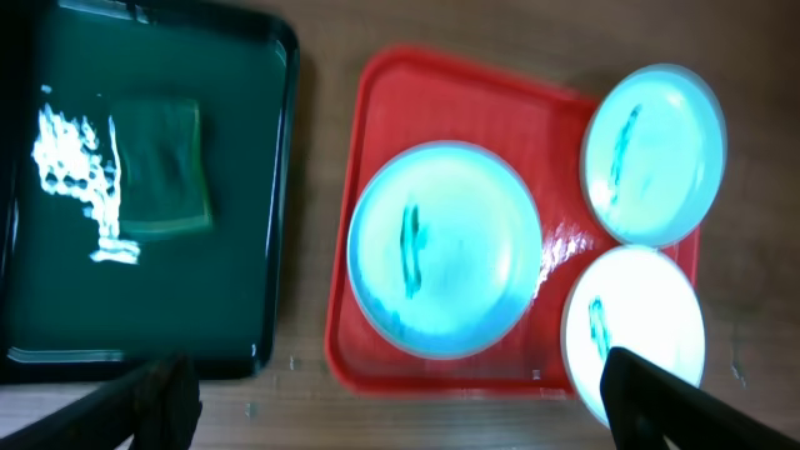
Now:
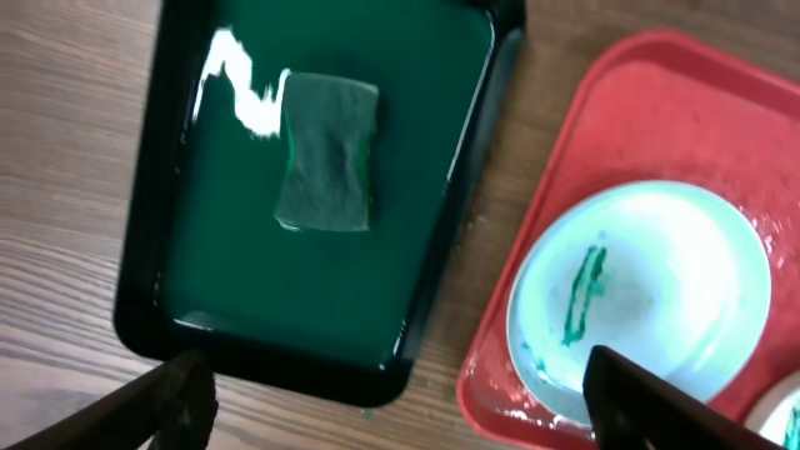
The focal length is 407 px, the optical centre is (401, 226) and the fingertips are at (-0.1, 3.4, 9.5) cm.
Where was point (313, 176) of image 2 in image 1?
[150, 183]
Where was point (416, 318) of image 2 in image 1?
[272, 294]
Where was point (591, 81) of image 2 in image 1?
[367, 84]
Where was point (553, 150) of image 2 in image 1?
[351, 138]
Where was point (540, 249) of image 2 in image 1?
[364, 215]
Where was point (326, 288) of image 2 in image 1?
[184, 288]
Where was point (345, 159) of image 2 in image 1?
[178, 164]
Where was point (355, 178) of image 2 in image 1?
[190, 179]
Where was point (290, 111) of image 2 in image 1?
[119, 132]
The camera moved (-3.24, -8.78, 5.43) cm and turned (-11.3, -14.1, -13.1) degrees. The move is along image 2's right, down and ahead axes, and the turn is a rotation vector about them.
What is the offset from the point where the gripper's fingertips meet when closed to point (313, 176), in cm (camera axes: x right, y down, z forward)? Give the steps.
In image 1: (150, 183)
Lens distortion: small
With the camera's turn undone = (150, 183) rotated by (11.3, 14.1, 13.1) degrees = (286, 66)
Shift in y = 66 - 176 = -110 px
Pixels from centre = 66 - 226 = -160 px
Depth = (focal length * move down - pixels from centre * move ahead) / shift = (407 * (-8.78) - (-160) * 5.43) / (-110) = (-3573.46 - (-868.8)) / (-110) = -2704.66 / (-110) = 24.6 cm
Right of the camera = (x - centre x) * depth / focal length = (313 - 401) * 24.6 / 407 = -5.3 cm
Down from the camera = (y - centre y) * depth / focal length = (176 - 226) * 24.6 / 407 = -3.0 cm
Offset = (right, down, depth) - fingertips = (-5.3, -3.0, 24.6) - (-0.1, 3.4, 9.5) = (-5.2, -6.4, 15.1) cm
Is that point where the fingertips would close? no
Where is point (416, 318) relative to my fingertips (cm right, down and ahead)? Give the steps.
In image 1: (272, 294)
Lens distortion: small
With the camera's turn undone = (272, 294) rotated by (11.3, 14.1, 13.1) degrees = (374, 194)
Shift in y = 194 - 318 = -124 px
Pixels from centre = 194 - 226 = -32 px
Depth = (focal length * move down - pixels from centre * move ahead) / shift = (407 * (-8.78) - (-32) * 5.43) / (-124) = (-3573.46 - (-173.76)) / (-124) = -3399.7 / (-124) = 27.4 cm
Right of the camera = (x - centre x) * depth / focal length = (416 - 401) * 27.4 / 407 = 1.0 cm
Down from the camera = (y - centre y) * depth / focal length = (318 - 226) * 27.4 / 407 = 6.2 cm
Offset = (right, down, depth) - fingertips = (1.0, 6.2, 27.4) - (-0.1, 3.4, 9.5) = (1.1, 2.8, 17.9) cm
Is that point where the fingertips would close? no
